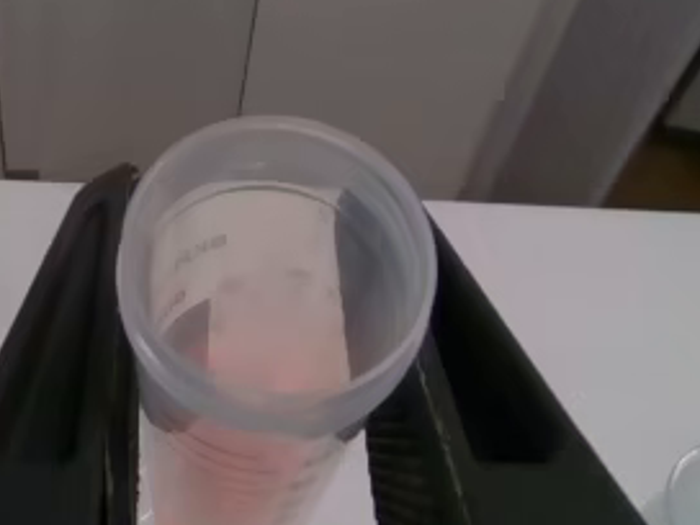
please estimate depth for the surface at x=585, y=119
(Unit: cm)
Maybe 132.1 centimeters.
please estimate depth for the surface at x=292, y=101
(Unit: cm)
Maybe 129.1 centimeters.
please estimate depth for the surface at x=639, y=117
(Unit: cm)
Maybe 127.8 centimeters.
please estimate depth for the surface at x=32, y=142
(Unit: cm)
Maybe 131.9 centimeters.
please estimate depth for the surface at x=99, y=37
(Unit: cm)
Maybe 118.8 centimeters.
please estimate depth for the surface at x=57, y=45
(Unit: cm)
Maybe 118.5 centimeters.
